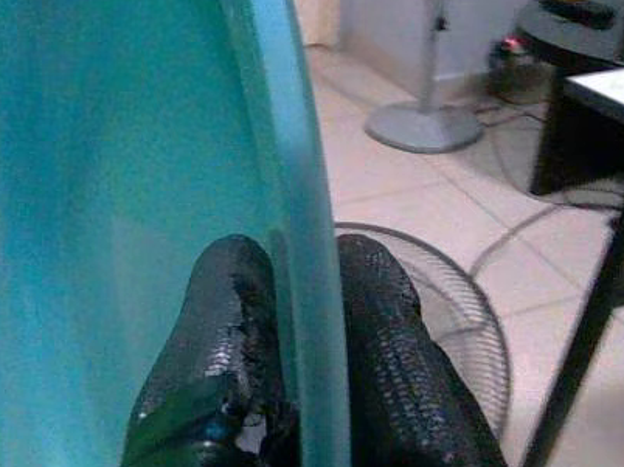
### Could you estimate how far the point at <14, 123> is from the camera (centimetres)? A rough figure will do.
The camera's distance to the point at <14, 123> comes out to 18 cm.

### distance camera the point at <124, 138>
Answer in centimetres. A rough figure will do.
The point at <124, 138> sits 14 cm from the camera.

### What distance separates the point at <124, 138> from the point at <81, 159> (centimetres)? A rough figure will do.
distance from the point at <124, 138> to the point at <81, 159> is roughly 3 cm

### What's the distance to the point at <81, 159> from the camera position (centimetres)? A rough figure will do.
In camera coordinates, the point at <81, 159> has a depth of 17 cm.

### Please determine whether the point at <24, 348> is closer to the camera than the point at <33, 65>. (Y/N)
N

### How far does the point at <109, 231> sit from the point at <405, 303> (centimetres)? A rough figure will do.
The estimated distance from the point at <109, 231> to the point at <405, 303> is 11 cm.

